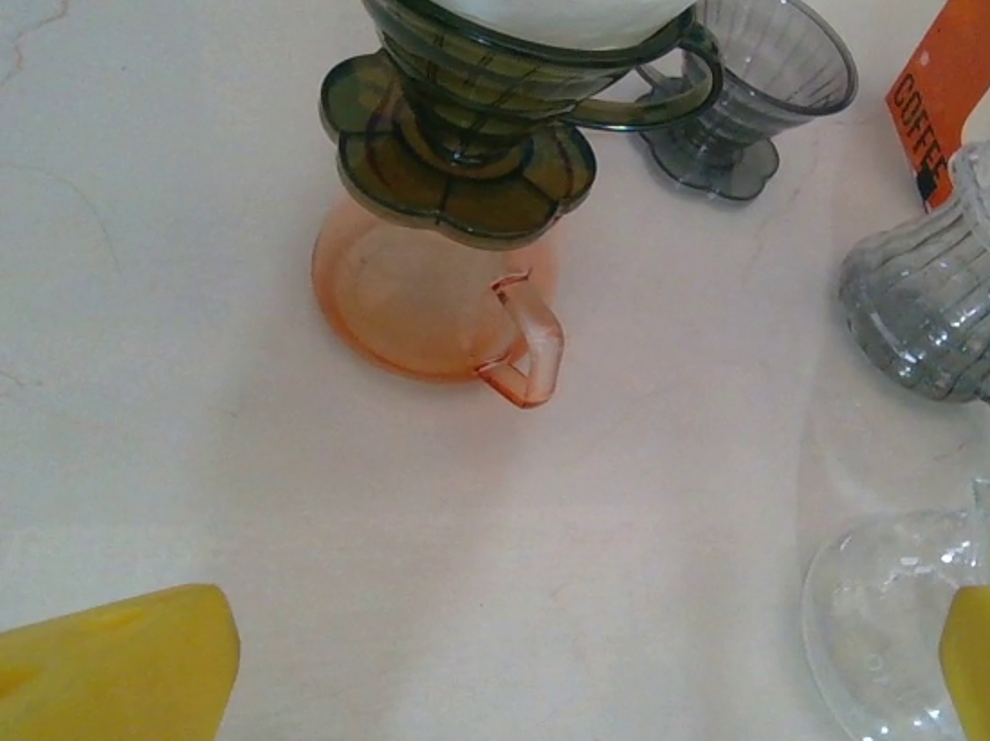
Prompt: Which direction, right or left, must x grow across the image so that the dark dripper at pixel column 478, row 98 gets a smaller x than the empty grey dripper at pixel column 758, row 62?
[A] left [B] right
Response: B

Prompt: Seen from the camera, does reaching the empty grey dripper at pixel column 758, row 62 from its left put the hand between the dark dripper at pixel column 478, row 98 and the empty grey dripper at pixel column 758, row 62?
[A] yes [B] no
Response: A

